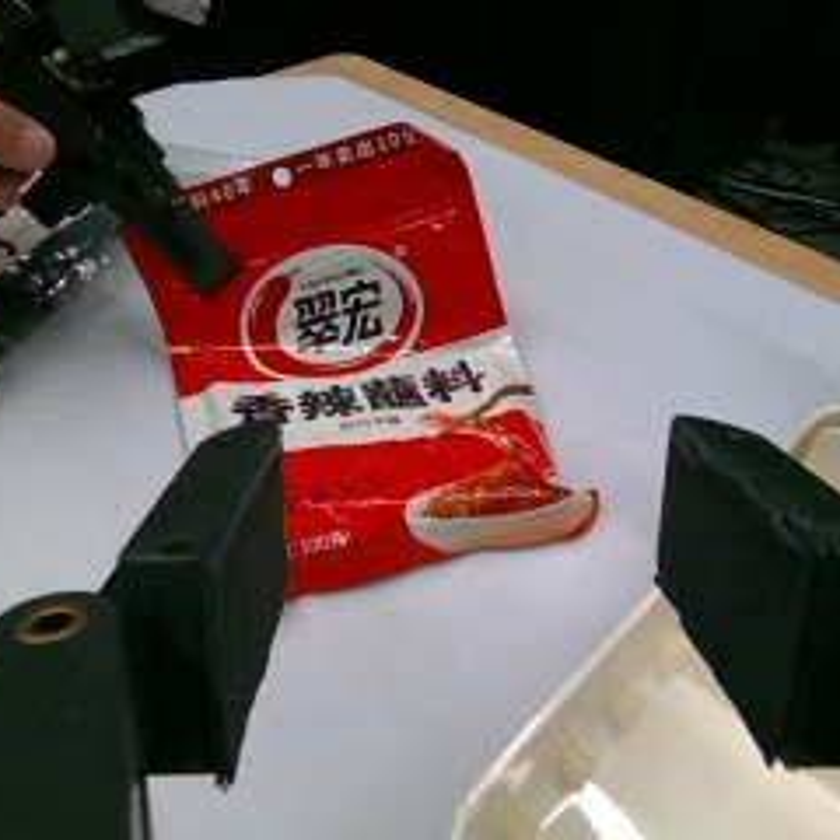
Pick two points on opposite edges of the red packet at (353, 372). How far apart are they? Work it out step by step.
Real span ≈ 16.0 cm
Endpoints: (186, 440), (501, 314)
Apparent span = √((501 − 186)² + (440 − 314)²) = 339 px
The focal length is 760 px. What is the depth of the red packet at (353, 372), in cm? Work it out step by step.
Depth = focal length × real span ÷ apparent span = 760 × 16.0 ÷ 339 = 35.9 cm
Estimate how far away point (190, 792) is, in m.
0.23
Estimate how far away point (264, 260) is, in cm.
35.4
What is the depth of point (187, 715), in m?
0.07
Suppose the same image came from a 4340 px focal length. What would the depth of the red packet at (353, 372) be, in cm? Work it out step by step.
Depth = focal length × real span ÷ apparent span = 4340 × 16.0 ÷ 339 = 204.8 cm
